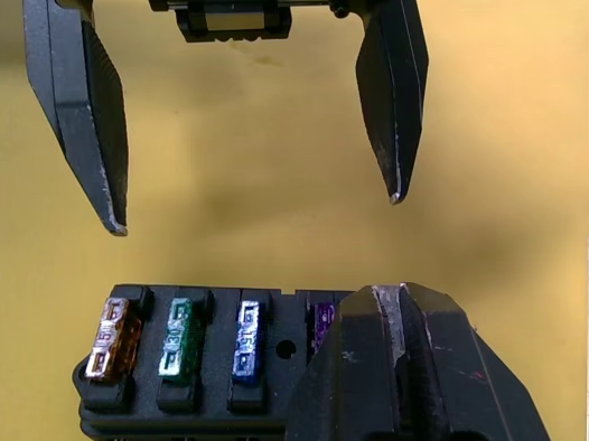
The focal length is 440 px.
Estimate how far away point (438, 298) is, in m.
0.089
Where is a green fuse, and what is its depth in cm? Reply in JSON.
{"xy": [183, 341], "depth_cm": 10.6}
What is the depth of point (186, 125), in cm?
18.1
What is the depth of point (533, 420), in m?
0.063
